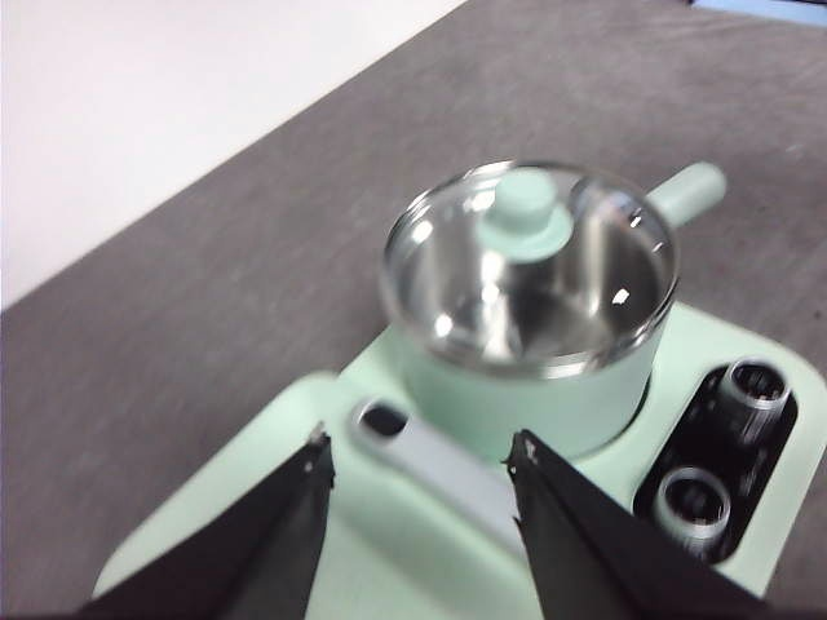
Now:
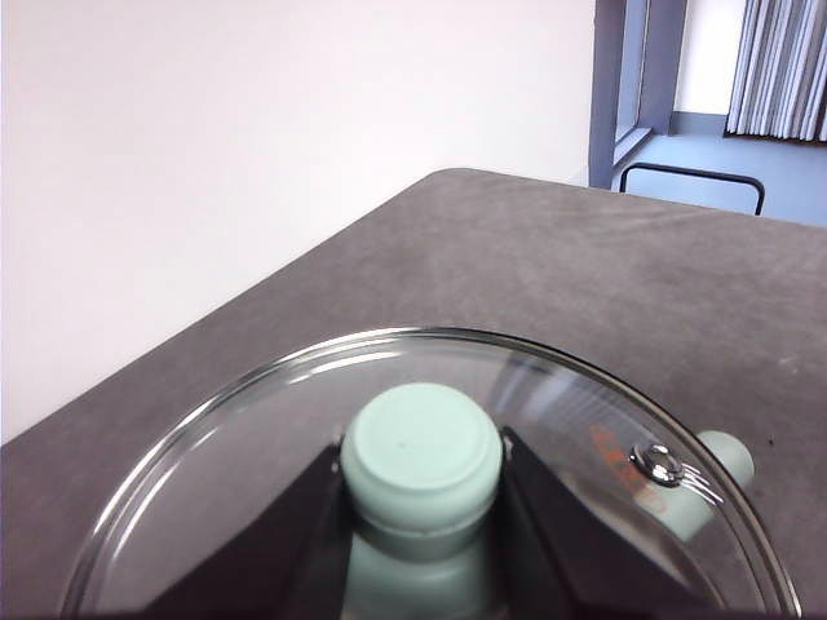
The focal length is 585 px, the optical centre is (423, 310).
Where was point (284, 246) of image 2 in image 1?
[351, 58]
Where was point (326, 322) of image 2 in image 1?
[391, 123]
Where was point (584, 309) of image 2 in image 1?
[621, 109]
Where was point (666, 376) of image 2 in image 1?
[684, 161]
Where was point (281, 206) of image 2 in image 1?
[348, 17]
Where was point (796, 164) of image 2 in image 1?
out of view
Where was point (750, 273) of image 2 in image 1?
[781, 75]
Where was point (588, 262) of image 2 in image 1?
[631, 68]
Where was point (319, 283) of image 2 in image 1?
[384, 92]
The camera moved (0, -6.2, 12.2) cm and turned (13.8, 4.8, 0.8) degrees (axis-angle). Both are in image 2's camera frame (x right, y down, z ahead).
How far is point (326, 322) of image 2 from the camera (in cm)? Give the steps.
Match in image 1: (391, 123)
Lens distortion: small
With the camera's turn undone = (391, 123) rotated by (-13.8, -4.8, -0.8) degrees = (342, 270)
Parallax in y = 270 − 322 = -52 px
Pixels from centre = 270 − 310 = -40 px
Depth = (focal length × move down − pixels from centre × move ahead) / parallax = (585 × (-6.2) − (-40) × 12.2) / (-52) = (-3627 − (-488)) / (-52) = -3139 / (-52) = 60.4 cm
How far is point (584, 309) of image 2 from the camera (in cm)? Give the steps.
Match in image 1: (621, 109)
Lens distortion: small
With the camera's turn undone = (621, 109) rotated by (-13.8, -4.8, -0.8) degrees = (558, 258)
Parallax in y = 258 − 309 = -51 px
Pixels from centre = 258 − 310 = -52 px
Depth = (focal length × move down − pixels from centre × move ahead) / parallax = (585 × (-6.2) − (-52) × 12.2) / (-51) = (-3627 − (-634.4)) / (-51) = -2992.6 / (-51) = 58.7 cm
